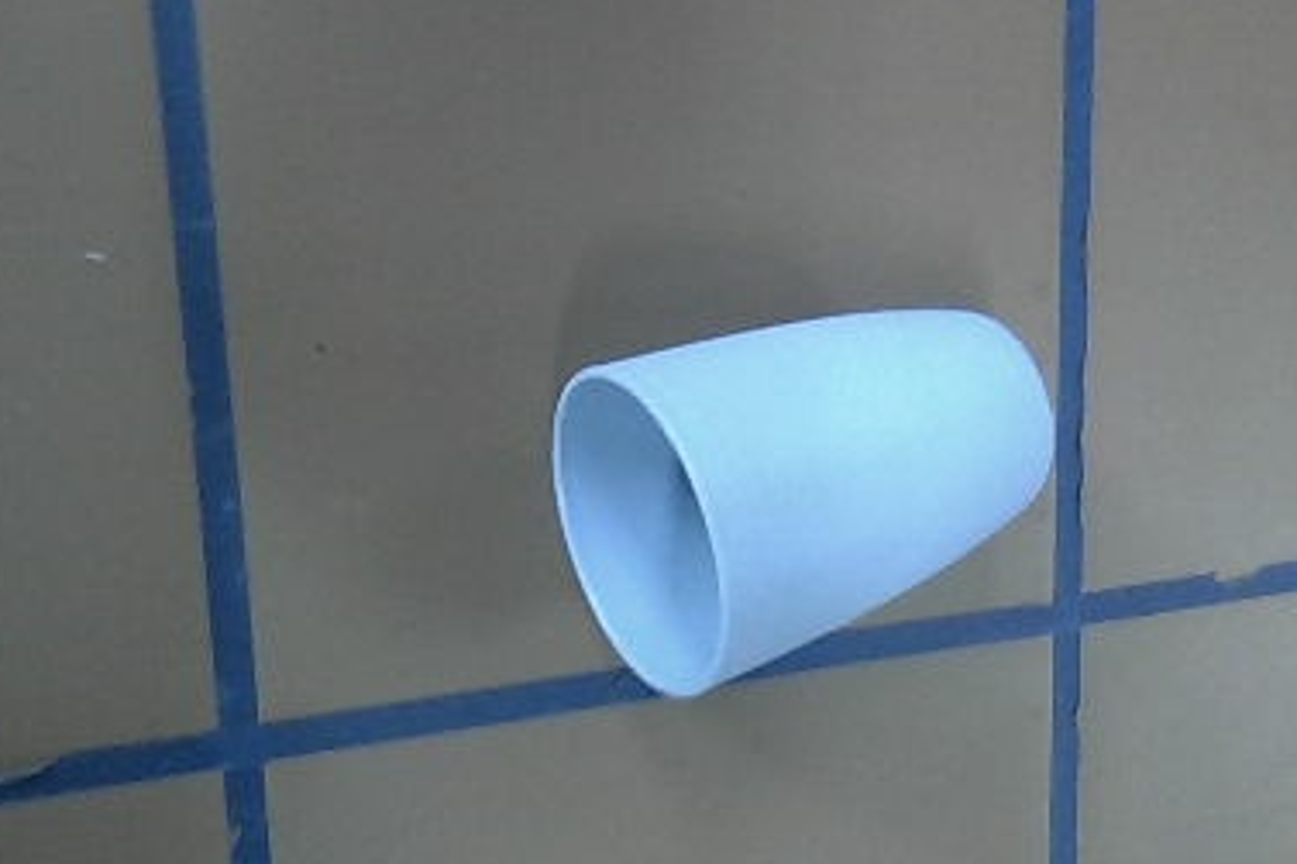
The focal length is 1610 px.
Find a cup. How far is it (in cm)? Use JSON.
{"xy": [765, 480], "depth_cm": 34.8}
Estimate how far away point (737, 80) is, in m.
0.41
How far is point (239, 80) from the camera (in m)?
0.36
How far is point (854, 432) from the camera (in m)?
0.36
